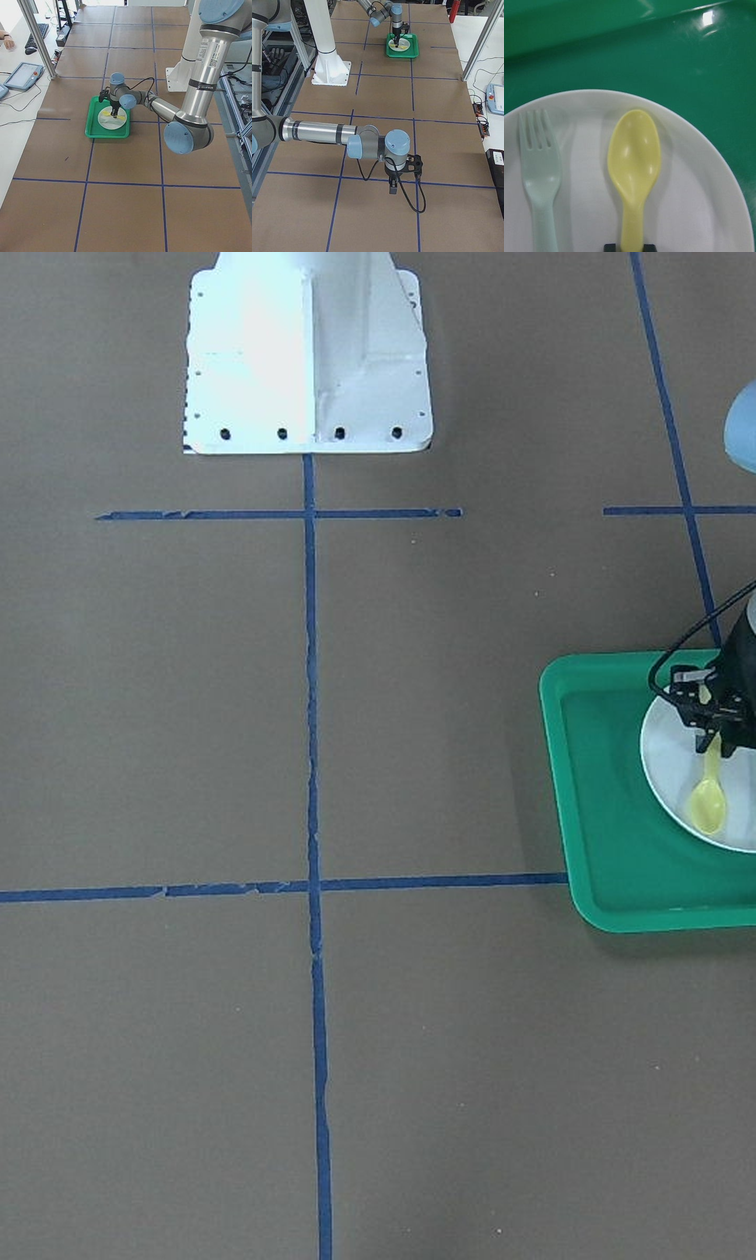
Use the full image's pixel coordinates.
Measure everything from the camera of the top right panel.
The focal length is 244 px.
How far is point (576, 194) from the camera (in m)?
0.156
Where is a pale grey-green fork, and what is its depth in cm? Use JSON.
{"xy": [540, 168], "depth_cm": 15.4}
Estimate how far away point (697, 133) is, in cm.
14.8
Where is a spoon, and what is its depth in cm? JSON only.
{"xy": [634, 157], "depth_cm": 15.1}
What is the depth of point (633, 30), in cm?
17.3
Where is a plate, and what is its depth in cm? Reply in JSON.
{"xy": [591, 205], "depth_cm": 15.5}
